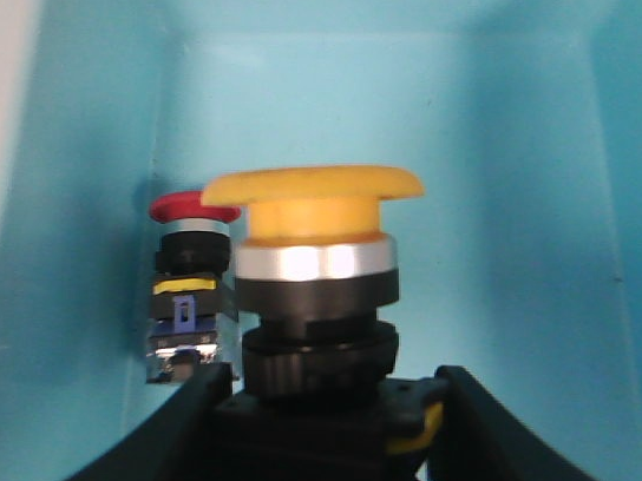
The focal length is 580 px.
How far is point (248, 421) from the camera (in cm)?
9.5
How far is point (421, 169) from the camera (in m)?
0.28
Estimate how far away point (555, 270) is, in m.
0.27
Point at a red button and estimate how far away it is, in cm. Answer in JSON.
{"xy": [174, 206], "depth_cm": 24.0}
